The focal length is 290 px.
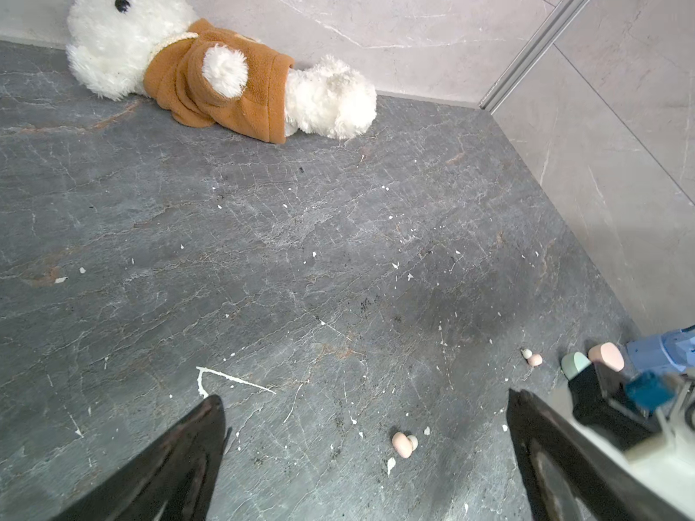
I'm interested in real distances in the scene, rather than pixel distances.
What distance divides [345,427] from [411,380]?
88 mm

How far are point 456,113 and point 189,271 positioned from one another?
25.54 inches

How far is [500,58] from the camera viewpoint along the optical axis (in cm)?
65.7

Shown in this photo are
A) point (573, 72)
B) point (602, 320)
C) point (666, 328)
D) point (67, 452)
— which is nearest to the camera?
point (67, 452)

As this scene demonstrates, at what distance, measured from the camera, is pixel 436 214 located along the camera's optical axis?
47.3cm

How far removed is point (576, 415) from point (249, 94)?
0.38 m

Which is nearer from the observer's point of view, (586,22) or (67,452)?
(67,452)

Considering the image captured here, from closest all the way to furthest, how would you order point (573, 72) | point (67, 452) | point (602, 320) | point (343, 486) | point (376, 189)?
point (67, 452) < point (343, 486) < point (376, 189) < point (602, 320) < point (573, 72)

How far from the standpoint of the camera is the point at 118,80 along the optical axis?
0.30m

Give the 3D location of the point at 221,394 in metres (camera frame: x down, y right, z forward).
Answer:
(0.035, -0.035, 0.087)

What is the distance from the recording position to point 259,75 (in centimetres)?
31.5

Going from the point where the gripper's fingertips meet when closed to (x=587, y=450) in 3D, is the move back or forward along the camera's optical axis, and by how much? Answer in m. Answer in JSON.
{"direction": "back", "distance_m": 0.028}

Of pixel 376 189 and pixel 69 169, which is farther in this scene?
pixel 376 189

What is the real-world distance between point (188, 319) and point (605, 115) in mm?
845

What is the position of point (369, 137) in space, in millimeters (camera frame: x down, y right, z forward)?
(-199, 39, 492)

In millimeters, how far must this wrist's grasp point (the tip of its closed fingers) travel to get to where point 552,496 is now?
55

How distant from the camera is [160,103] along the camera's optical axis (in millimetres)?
331

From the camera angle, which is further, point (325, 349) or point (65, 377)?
point (325, 349)

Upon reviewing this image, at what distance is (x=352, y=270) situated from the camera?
36.4 centimetres

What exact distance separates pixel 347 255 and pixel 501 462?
0.28 meters

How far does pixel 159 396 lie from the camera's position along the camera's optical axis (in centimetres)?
24.8

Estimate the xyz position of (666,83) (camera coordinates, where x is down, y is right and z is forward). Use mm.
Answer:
(-316, 612, 492)

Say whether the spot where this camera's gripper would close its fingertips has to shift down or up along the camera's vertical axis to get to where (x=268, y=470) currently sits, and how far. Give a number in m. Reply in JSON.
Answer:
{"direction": "down", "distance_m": 0.113}

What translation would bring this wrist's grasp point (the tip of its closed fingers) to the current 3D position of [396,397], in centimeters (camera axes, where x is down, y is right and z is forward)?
(9.0, 4.7, 21.9)

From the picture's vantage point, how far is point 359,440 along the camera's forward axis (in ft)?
0.93

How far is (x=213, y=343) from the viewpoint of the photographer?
27.7 cm

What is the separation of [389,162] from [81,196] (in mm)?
386
